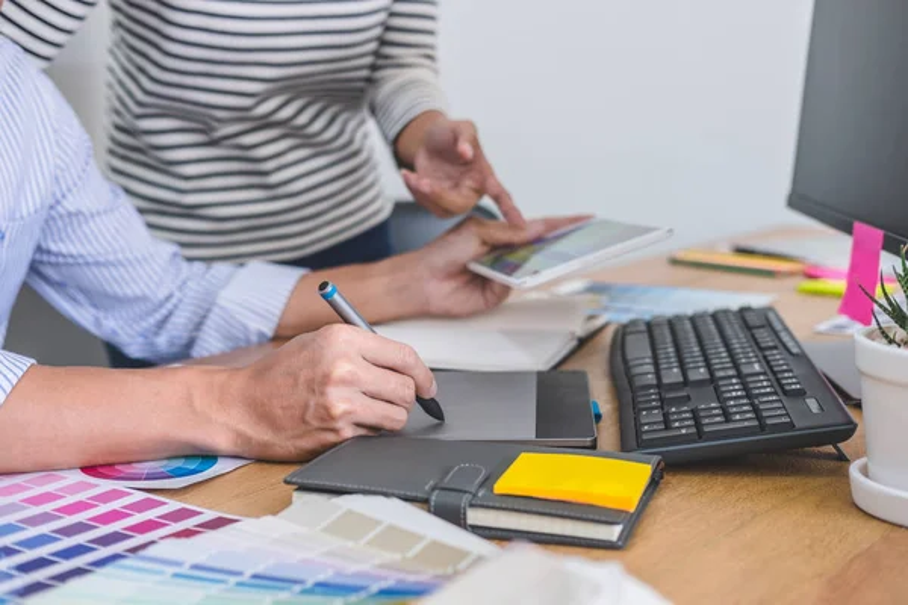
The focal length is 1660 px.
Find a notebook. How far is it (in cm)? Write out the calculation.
Pixel: (475, 489)
Edges: (291, 474), (639, 513)
Apparent size = sqrt((639 - 291)**2 + (513 - 474)**2) = 350 px
Real size ~ 21.8 cm
Distance from the camera = focal length * real size / apparent size = 1660 * 21.8 / 350 = 103.4 cm
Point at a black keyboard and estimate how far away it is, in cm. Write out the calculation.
Pixel: (721, 387)
Edges: (612, 372), (845, 409)
Apparent size = sqrt((845 - 612)**2 + (409 - 372)**2) = 236 px
Real size ~ 16.5 cm
Distance from the camera = focal length * real size / apparent size = 1660 * 16.5 / 236 = 116.1 cm
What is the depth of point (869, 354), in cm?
101.3
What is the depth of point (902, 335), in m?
1.026
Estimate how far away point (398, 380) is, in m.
1.137
